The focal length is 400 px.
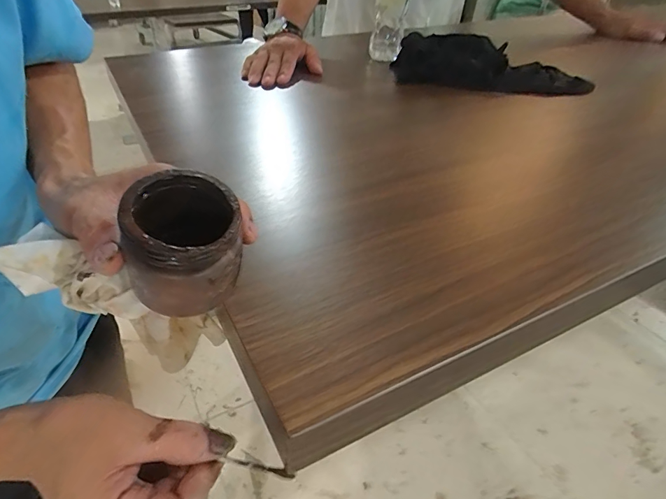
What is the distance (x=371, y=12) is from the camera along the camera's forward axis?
3.379 ft

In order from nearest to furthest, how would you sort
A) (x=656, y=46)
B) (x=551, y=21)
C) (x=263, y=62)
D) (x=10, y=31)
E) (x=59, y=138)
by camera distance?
(x=10, y=31), (x=59, y=138), (x=263, y=62), (x=656, y=46), (x=551, y=21)

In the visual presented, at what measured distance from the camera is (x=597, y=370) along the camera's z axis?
1.472m

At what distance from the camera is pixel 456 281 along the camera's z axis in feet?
0.946

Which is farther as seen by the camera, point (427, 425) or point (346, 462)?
point (427, 425)

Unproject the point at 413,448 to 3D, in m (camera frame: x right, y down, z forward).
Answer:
(0.231, 0.588, 1.201)

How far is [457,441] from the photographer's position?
49.25 inches

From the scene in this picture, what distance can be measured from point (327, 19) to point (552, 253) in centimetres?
112.2

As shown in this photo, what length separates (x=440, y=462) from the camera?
119.2 centimetres

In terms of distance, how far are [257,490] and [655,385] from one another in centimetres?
137.0

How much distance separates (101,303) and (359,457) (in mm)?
1114

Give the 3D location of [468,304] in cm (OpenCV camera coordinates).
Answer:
(8.6, 3.6, 26.7)

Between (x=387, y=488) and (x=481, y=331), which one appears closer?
(x=481, y=331)

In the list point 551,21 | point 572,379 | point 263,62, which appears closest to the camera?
point 263,62

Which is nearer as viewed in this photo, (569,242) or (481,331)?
(481,331)

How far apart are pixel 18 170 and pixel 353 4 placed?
105.2cm

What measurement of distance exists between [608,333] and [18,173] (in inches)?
72.90

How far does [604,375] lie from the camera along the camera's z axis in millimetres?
1464

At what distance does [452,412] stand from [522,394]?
0.835 ft

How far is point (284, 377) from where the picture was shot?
212mm

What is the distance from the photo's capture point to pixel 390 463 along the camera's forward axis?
1.154 m

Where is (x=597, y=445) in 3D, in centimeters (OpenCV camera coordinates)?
(78.5, 59.2, 128.7)

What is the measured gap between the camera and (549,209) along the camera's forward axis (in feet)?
1.215
